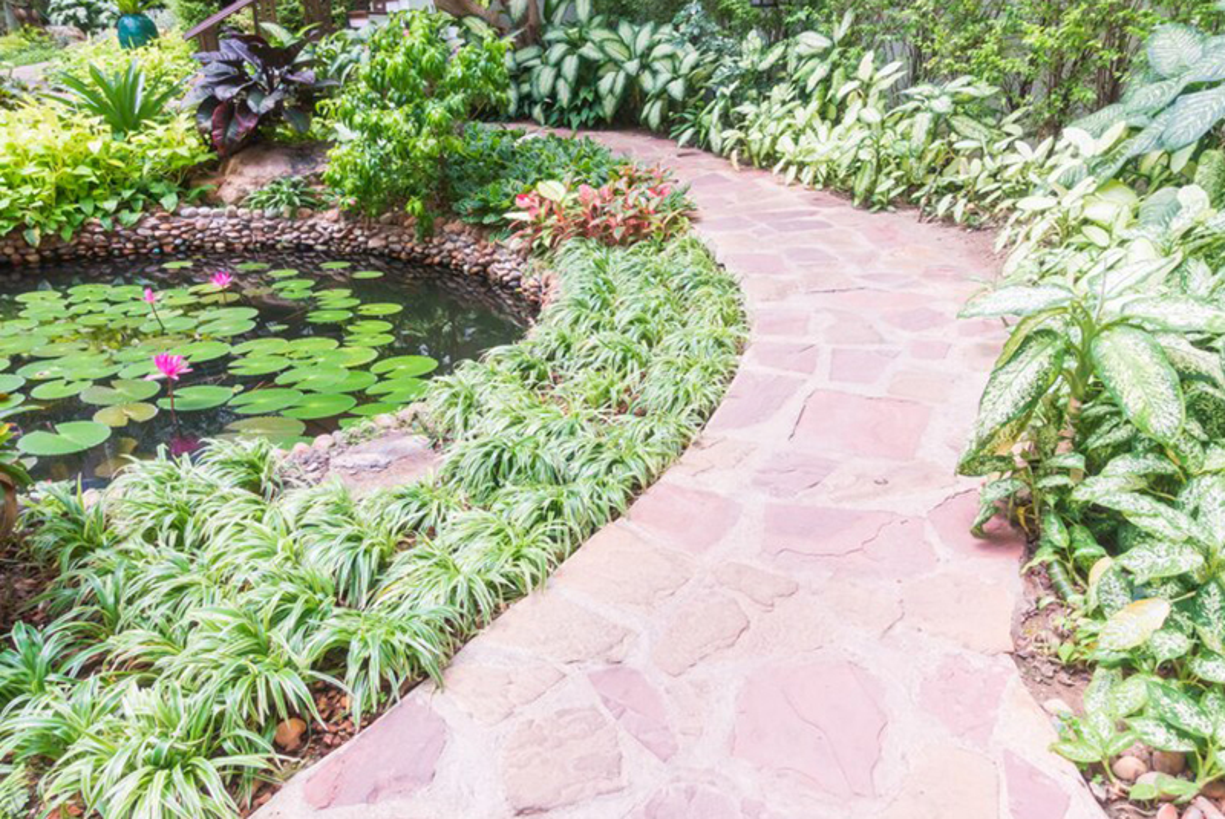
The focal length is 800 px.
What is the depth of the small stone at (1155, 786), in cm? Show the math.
Edge pixels: (1131, 794), (1175, 794)
Actual span ≈ 7.4 cm
Span in pixels = 1175 - 1131 = 44 px
Distance from the camera = focal length × actual span / span in pixels = 800 × 7.4 / 44 = 134.5 cm
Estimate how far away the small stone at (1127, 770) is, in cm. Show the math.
Edge pixels: (1111, 768), (1147, 768)
Actual span ≈ 6.3 cm
Span in pixels = 1147 - 1111 = 36 px
Distance from the camera = focal length × actual span / span in pixels = 800 × 6.3 / 36 = 140.0 cm
